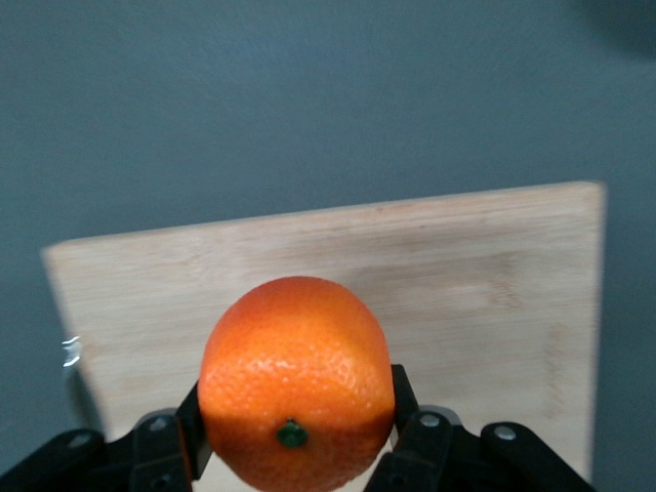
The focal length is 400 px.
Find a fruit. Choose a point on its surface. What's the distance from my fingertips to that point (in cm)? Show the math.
Where the fingertips would meet: pixel (306, 400), depth ≈ 16.4 cm
Fruit: pixel (297, 392), depth ≈ 11.3 cm
Forward = object depth - fingertip depth = 11.3 - 16.4 = -5.1 cm
Right of the fingertips ≈ 0.1 cm
Down from the fingertips ≈ -2.2 cm
Total distance = √(forward² + right² + down²) = √((-5.1)² + 0.1² + (-2.2)²) = 5.6 cm
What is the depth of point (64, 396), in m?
0.28
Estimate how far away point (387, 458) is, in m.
0.09
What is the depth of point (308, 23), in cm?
21.8
